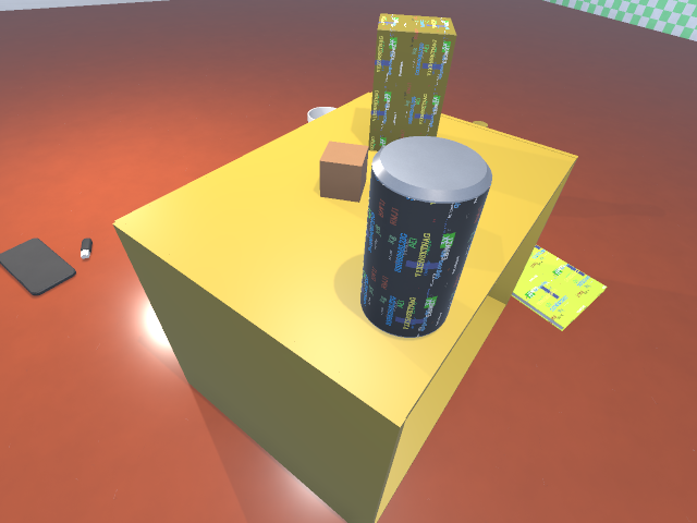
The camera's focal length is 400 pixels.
Prompt: Would the box at (410,76) be more than 0.2 meters from the camera in this shot? Answer yes or no.
Response: Yes

Prompt: How far away from the viewer does the phone at (36,266) sit? Measure in meters.
Response: Roughly 0.687 meters

Prompt: Measure how far the box at (410,76) and the block at (343,171) are from each other. Measure in meters.
Response: Roughly 0.131 meters

Prompt: What is the direct line distance between the spot at pixel (60,100) and the can at (419,231)? Measure in meters.
Response: Roughly 1.424 meters

Prompt: I'm wondering how far the phone at (36,266) is from the spot at pixel (187,53). Measure in meters.
Response: Roughly 1.198 meters

